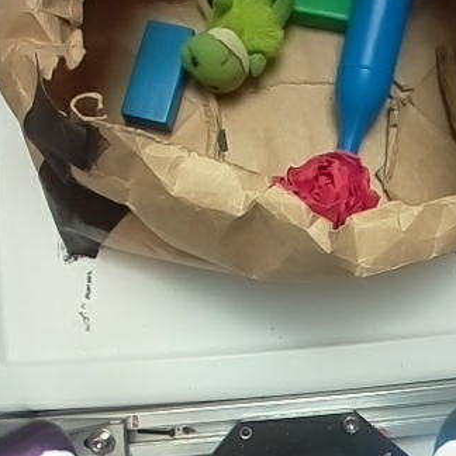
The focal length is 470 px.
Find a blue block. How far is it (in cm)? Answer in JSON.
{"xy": [151, 102], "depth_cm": 27.2}
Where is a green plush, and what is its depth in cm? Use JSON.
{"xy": [242, 37], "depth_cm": 26.2}
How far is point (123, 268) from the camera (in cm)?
28.8
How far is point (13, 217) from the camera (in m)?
0.29
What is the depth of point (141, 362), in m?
0.28
